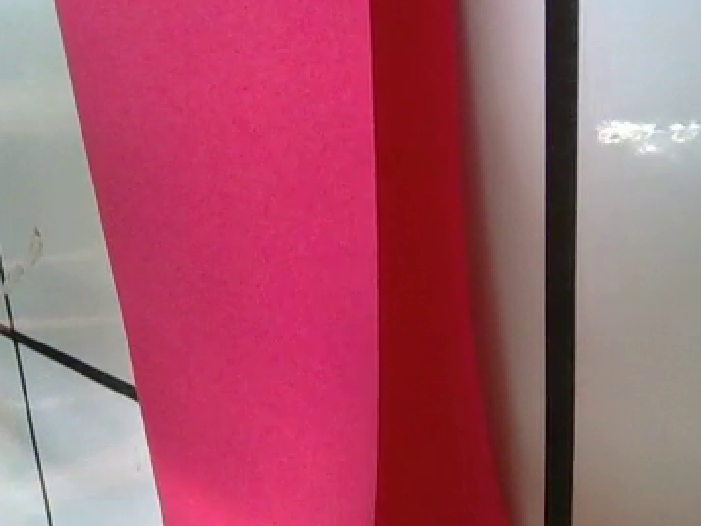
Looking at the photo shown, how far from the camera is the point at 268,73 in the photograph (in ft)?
0.365

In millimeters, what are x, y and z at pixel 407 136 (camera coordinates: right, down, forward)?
(7, -15, 94)

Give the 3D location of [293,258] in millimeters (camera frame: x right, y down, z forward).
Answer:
(-8, -1, 115)

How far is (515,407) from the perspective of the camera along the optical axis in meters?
0.091

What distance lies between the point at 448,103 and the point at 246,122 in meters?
0.038

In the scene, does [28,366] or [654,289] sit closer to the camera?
[654,289]

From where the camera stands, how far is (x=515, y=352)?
90mm

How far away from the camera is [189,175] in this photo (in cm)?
13.5

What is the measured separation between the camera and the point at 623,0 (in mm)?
74

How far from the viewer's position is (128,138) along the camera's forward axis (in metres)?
0.150

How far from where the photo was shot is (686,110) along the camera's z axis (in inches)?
2.78

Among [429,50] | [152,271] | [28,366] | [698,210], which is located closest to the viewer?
[698,210]

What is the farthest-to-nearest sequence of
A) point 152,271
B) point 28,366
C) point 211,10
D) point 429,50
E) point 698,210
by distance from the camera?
1. point 28,366
2. point 152,271
3. point 211,10
4. point 429,50
5. point 698,210

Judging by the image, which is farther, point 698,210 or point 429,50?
point 429,50

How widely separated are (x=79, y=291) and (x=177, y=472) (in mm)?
55

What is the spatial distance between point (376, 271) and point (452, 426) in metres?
0.022

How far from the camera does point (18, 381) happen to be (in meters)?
0.247

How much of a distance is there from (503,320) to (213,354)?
0.067 metres

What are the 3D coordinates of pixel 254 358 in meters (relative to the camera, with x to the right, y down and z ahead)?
(-0.016, 0.016, 0.130)

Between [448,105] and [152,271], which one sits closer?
[448,105]

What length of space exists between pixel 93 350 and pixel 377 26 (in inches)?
5.08

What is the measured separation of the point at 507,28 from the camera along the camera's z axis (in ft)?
0.276
